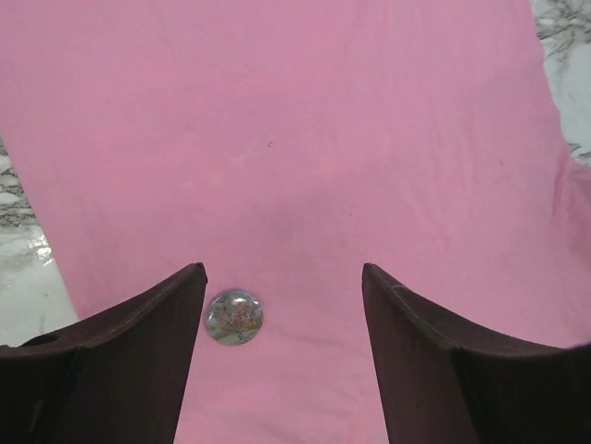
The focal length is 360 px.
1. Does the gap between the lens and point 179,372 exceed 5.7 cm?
yes
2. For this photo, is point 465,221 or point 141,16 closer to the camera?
point 141,16
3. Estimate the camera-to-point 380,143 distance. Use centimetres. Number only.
31
